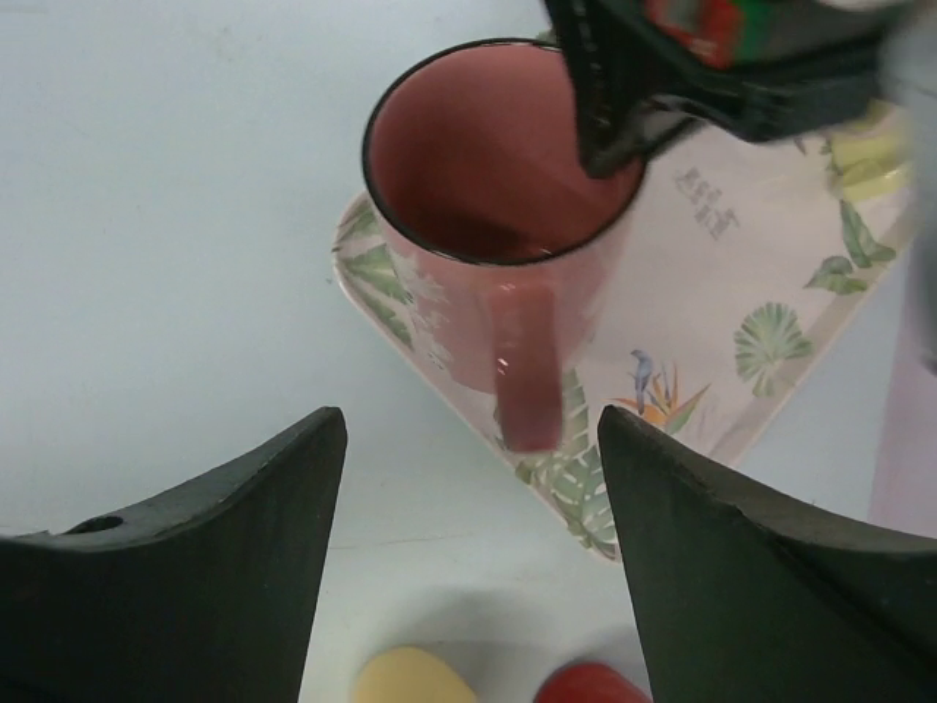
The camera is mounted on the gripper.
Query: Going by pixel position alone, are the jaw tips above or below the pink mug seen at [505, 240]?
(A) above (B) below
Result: (B) below
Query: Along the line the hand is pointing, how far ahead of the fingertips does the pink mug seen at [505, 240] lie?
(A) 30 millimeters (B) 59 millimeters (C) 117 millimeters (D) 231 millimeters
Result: (C) 117 millimeters
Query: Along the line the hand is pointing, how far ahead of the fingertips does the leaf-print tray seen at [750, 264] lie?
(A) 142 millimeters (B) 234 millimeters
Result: (B) 234 millimeters
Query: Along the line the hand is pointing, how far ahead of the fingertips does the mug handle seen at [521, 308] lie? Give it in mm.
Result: 24 millimeters
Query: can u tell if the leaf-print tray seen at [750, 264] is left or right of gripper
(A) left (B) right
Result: (B) right
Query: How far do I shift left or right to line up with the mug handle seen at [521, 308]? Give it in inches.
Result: 0.5 inches right
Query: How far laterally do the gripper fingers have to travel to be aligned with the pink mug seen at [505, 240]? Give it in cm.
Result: 1.5 centimeters right
